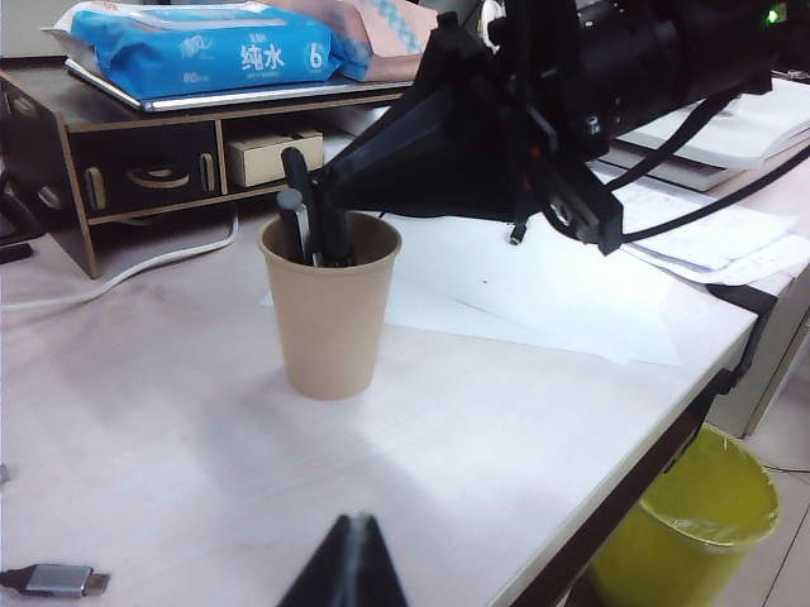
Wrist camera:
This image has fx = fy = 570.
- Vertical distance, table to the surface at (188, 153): 8 cm
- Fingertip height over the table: 14 cm
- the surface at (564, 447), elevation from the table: 0 cm
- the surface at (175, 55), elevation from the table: 15 cm
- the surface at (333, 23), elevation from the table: 16 cm
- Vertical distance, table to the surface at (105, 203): 6 cm
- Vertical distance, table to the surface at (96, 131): 10 cm
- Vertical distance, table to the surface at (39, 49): 12 cm
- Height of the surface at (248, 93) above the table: 12 cm
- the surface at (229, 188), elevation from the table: 4 cm
